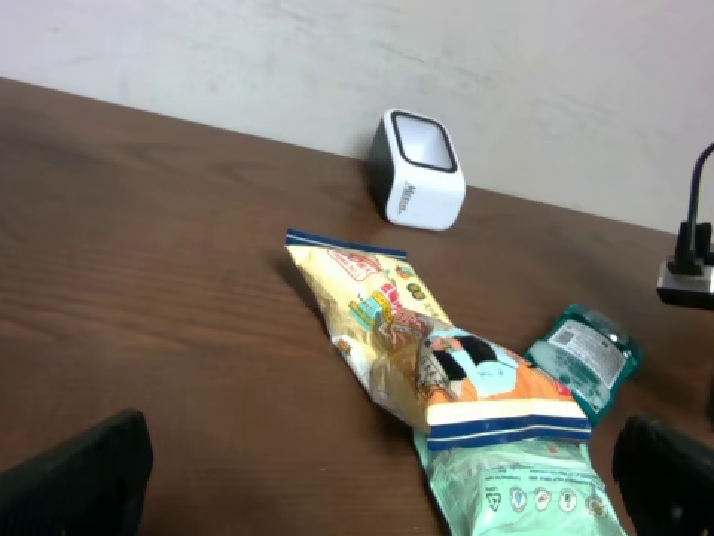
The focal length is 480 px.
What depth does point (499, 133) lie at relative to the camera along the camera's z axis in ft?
2.117

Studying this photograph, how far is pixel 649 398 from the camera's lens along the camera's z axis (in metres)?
0.417

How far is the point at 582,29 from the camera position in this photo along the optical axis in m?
0.583

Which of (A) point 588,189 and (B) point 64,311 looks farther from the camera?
(A) point 588,189

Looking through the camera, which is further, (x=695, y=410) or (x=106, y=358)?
(x=695, y=410)

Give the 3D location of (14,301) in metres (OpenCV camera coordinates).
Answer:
(-0.199, 0.019, 0.288)

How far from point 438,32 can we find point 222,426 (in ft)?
1.599

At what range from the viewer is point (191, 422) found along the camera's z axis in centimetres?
26.3

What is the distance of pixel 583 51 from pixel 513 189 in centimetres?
20.1

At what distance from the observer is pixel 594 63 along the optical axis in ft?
2.009

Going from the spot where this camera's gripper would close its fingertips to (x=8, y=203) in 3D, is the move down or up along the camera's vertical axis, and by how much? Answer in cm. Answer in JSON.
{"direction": "up", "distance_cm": 8.0}

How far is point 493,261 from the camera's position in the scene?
52.6cm

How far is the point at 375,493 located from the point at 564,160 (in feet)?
1.942

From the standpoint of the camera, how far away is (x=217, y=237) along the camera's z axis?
1.315 ft

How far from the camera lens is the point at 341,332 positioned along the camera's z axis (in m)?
0.340

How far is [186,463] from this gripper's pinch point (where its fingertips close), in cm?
18.5

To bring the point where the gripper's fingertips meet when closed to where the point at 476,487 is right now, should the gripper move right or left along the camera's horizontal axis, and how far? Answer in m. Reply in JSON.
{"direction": "right", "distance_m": 0.060}

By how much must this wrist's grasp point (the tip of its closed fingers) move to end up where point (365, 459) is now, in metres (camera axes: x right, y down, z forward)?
(0.001, 0.077, 0.184)

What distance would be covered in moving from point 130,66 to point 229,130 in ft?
0.382

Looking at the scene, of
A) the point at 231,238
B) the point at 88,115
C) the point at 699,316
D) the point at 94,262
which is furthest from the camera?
the point at 699,316

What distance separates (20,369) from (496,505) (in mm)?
259

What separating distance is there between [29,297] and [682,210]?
92.1 centimetres

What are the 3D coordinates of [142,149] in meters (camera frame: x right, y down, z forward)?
(-0.205, -0.113, 0.471)

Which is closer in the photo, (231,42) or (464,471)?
(464,471)

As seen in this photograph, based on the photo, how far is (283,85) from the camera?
55.3cm

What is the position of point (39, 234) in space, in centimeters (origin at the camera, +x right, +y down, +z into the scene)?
(-21.7, -2.3, 33.9)

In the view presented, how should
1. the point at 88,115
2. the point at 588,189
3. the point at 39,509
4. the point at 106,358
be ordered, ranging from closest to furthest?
the point at 39,509
the point at 106,358
the point at 88,115
the point at 588,189
